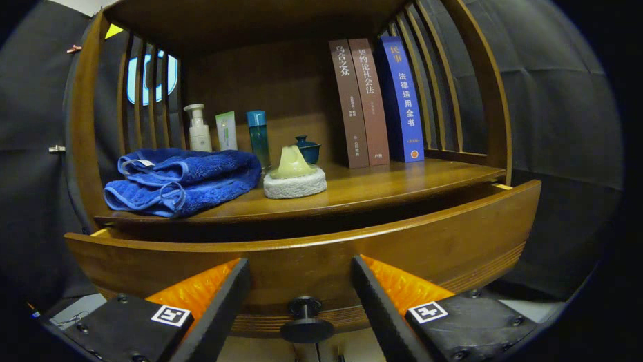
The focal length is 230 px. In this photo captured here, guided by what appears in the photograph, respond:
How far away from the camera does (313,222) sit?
0.199m

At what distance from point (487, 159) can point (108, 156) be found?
50.09 inches

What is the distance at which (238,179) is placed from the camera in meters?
0.280

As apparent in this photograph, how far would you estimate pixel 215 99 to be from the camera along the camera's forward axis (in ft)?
1.530

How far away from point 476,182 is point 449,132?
0.559 ft

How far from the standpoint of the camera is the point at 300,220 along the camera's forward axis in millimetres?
197

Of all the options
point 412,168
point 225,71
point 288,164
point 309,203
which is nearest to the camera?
point 309,203

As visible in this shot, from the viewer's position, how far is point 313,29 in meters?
0.408

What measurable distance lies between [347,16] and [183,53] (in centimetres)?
40.1

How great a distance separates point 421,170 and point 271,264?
9.43 inches

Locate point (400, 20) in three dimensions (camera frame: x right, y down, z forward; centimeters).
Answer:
(17.9, -37.8, 33.4)

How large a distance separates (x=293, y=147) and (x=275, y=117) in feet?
0.886

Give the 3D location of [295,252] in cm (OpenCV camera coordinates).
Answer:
(-1.6, 5.4, 14.1)

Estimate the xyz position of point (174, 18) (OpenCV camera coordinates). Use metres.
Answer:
(-0.252, -0.330, 0.229)

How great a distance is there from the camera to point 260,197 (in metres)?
0.247

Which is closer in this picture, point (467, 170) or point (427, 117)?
point (467, 170)

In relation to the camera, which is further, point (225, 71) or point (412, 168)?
point (225, 71)

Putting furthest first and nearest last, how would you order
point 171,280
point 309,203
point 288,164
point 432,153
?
point 432,153 > point 288,164 > point 309,203 > point 171,280

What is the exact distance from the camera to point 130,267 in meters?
0.129

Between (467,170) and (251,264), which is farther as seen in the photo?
(467,170)

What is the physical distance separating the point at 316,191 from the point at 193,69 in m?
0.498

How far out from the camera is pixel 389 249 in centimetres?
14.9

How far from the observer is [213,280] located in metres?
0.107
